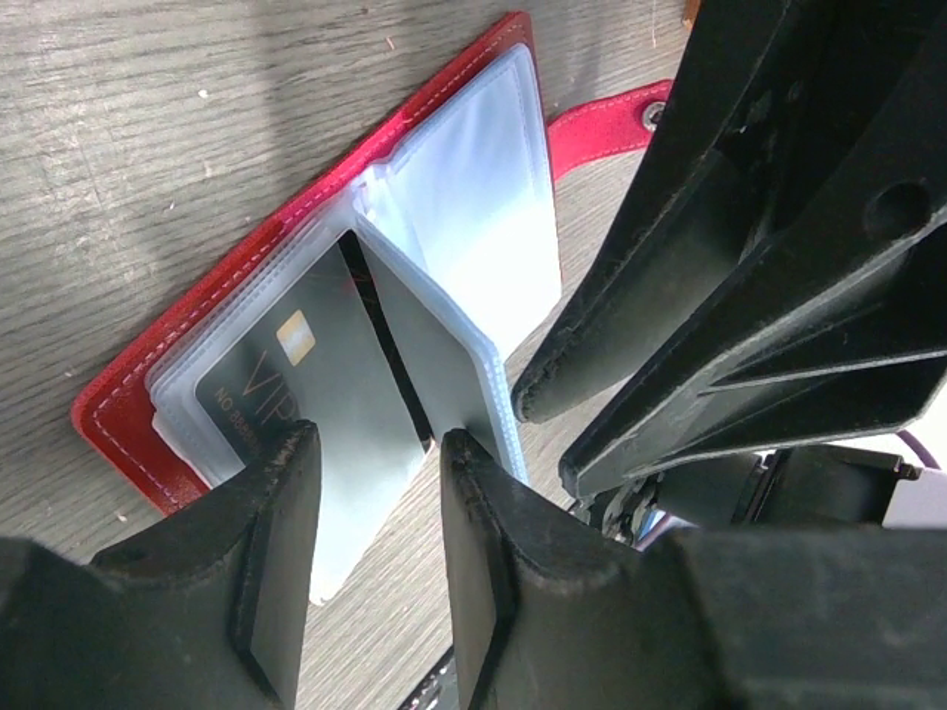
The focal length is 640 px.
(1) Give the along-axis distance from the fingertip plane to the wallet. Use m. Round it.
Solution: 0.02 m
